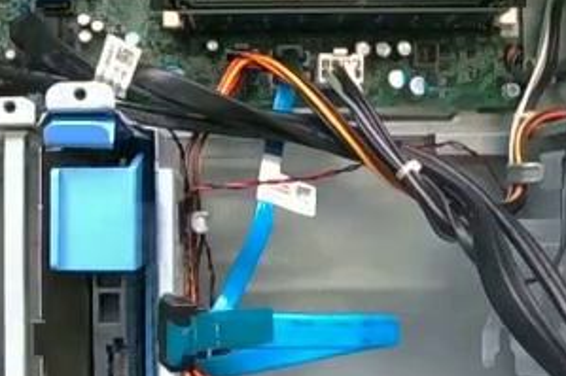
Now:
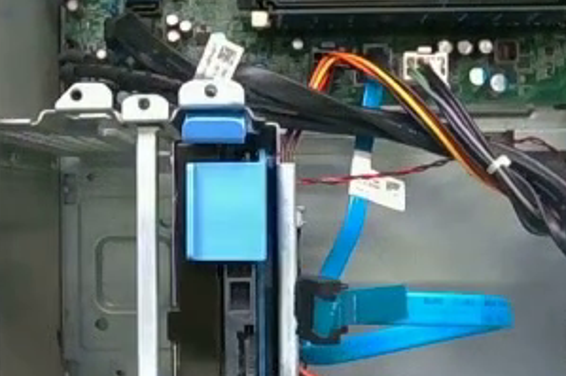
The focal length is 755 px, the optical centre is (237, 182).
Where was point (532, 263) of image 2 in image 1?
[453, 269]
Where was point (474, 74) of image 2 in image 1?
[393, 77]
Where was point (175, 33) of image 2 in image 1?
[86, 33]
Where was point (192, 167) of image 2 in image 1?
[56, 172]
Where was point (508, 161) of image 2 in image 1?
[418, 166]
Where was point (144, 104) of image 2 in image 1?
[10, 108]
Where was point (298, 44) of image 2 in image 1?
[212, 45]
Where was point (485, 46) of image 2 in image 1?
[404, 48]
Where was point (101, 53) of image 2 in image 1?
[10, 53]
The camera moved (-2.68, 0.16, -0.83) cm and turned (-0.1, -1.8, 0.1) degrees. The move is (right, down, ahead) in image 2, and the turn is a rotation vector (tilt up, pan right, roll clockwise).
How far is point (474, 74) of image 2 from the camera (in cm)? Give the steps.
Same point in image 1: (393, 77)
Lens distortion: small
With the camera's turn undone = (393, 77) rotated by (0.1, 1.8, -0.1) degrees = (418, 75)
Shift in x = 418 - 474 = -56 px
Pixels from centre = 418 - 237 = 181 px
Depth = (focal length · move right - pixels from centre · move ahead) / shift = (755 · (-2.68) - 181 · (-0.83)) / (-56) = (-2023.4 - (-150.23)) / (-56) = -1873.17 / (-56) = 33.4 cm
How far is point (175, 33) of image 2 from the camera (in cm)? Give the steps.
Same point in image 1: (86, 33)
Lens distortion: small
With the camera's turn undone = (86, 33) rotated by (0.1, 1.8, -0.1) degrees = (110, 33)
Shift in x = 110 - 175 = -65 px
Pixels from centre = 110 - 237 = -127 px
Depth = (focal length · move right - pixels from centre · move ahead) / shift = (755 · (-2.68) - (-127) · (-0.83)) / (-65) = (-2023.4 - 105.41) / (-65) = -2128.81 / (-65) = 32.8 cm
